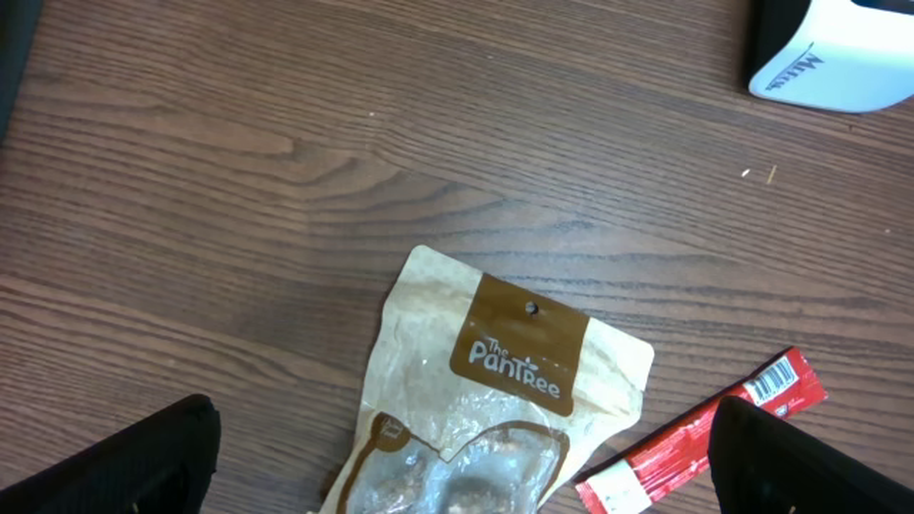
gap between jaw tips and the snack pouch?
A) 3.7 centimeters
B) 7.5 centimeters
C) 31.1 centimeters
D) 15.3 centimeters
D
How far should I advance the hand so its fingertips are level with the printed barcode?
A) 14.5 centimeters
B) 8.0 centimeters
A
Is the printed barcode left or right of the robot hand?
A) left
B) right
B
